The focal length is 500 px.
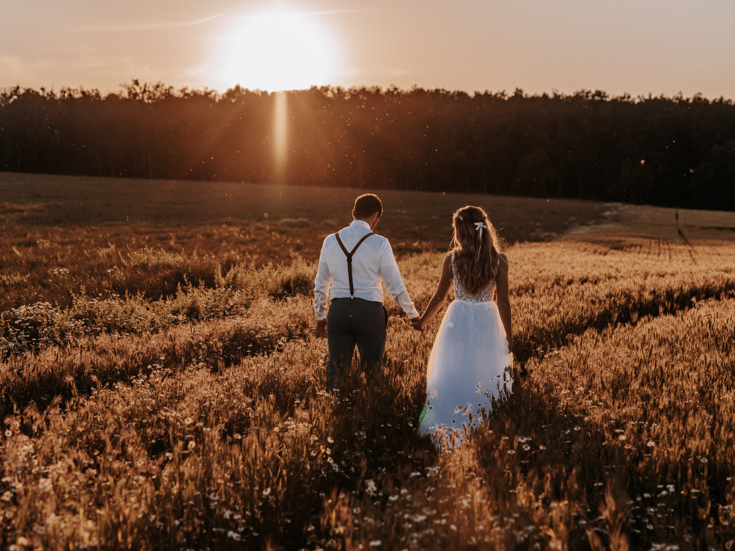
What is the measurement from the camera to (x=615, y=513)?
271 cm

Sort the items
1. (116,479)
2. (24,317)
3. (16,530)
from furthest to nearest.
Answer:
1. (24,317)
2. (116,479)
3. (16,530)

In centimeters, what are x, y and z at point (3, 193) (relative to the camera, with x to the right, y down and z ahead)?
(-2998, -679, 4150)

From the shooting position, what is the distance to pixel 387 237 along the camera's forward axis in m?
28.5

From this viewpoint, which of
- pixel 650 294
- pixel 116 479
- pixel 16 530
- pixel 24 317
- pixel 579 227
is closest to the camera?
pixel 16 530

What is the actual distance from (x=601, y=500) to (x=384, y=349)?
3.48 metres

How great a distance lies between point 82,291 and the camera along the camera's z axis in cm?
1015

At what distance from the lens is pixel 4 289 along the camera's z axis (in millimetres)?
10767

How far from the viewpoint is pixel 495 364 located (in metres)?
4.90

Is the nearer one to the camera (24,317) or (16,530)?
(16,530)

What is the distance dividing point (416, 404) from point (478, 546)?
2.39m

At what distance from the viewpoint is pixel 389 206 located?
52.0 meters

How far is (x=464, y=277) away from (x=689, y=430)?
2.21m

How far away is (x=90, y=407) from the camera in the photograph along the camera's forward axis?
4.38 m

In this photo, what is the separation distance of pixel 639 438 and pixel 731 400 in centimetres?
111

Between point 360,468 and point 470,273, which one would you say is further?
point 470,273

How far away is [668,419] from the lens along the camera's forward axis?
13.0 ft

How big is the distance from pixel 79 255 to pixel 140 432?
1427cm

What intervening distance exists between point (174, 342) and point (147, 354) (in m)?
0.48

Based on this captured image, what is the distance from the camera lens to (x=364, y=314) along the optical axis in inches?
199

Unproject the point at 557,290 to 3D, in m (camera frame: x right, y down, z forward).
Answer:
(4.24, 0.33, 11.23)

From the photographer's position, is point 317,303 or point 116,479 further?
point 317,303

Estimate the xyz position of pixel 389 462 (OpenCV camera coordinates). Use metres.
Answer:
(0.16, 1.39, 3.74)
